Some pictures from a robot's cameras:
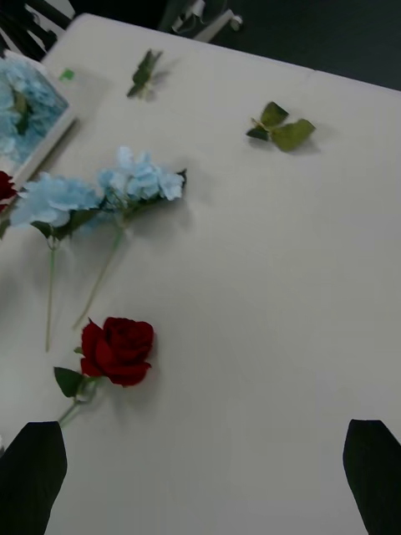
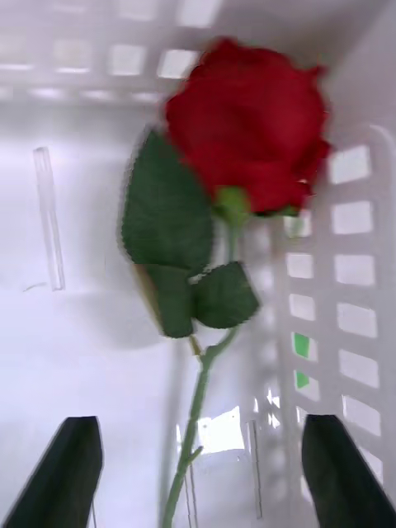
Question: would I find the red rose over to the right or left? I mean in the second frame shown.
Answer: right

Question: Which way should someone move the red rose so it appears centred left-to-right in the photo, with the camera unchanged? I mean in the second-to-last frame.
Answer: right

